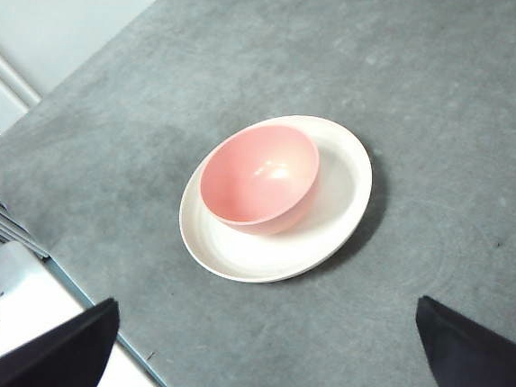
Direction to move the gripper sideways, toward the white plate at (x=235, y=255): left.
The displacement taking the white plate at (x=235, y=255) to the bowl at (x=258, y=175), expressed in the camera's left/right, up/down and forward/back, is 0.9 in to the right, 3.2 in up and 1.4 in forward.
